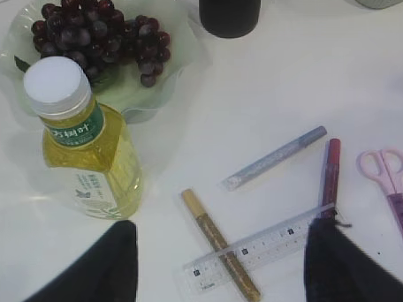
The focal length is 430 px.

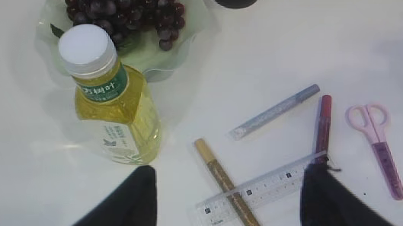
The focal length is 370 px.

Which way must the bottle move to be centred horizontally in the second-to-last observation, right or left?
right
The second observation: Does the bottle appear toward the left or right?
left
